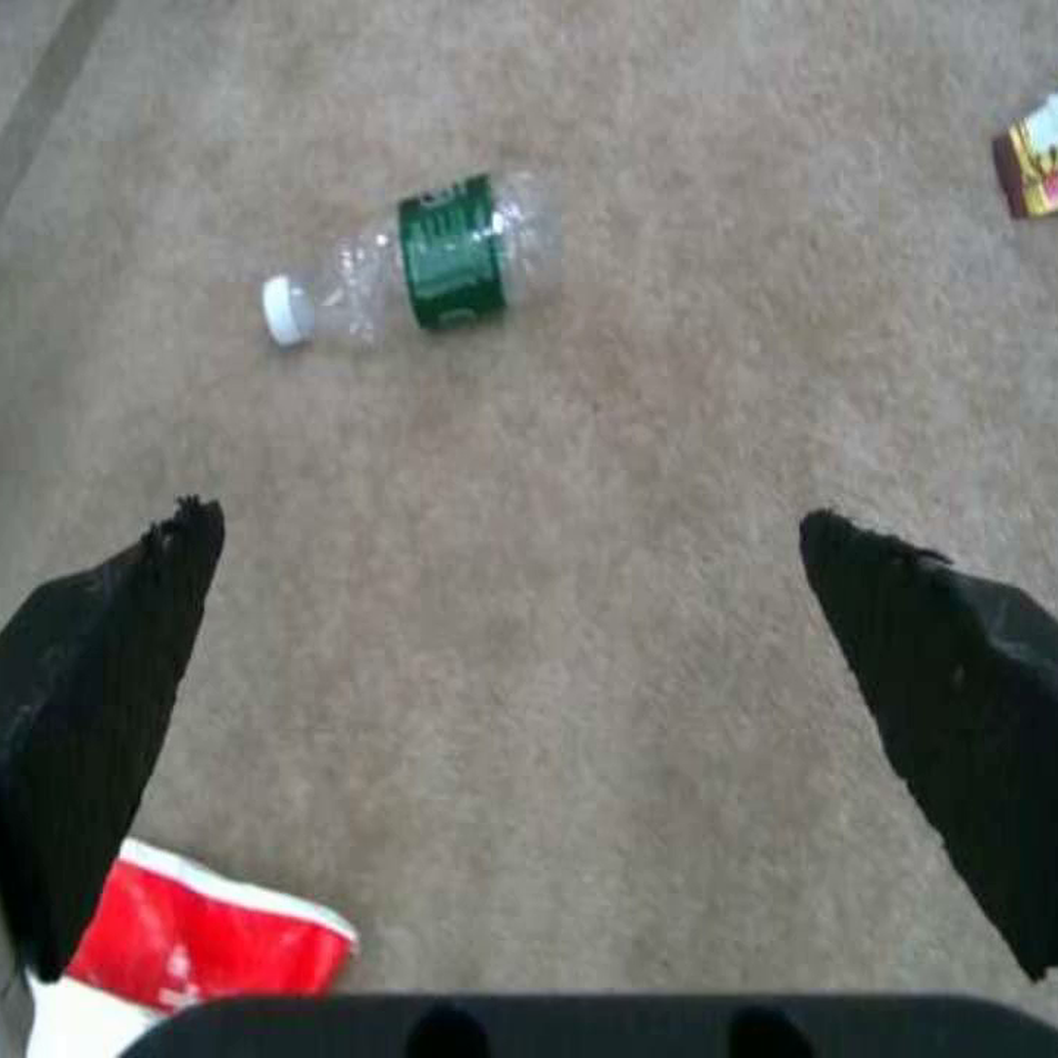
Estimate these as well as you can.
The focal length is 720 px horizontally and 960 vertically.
Which has the lower depth value, the bottle or the red-and-white packet at (178, 935)? That's the red-and-white packet.
Tell me the actual length of the bottle. It comes to about 18.8cm.
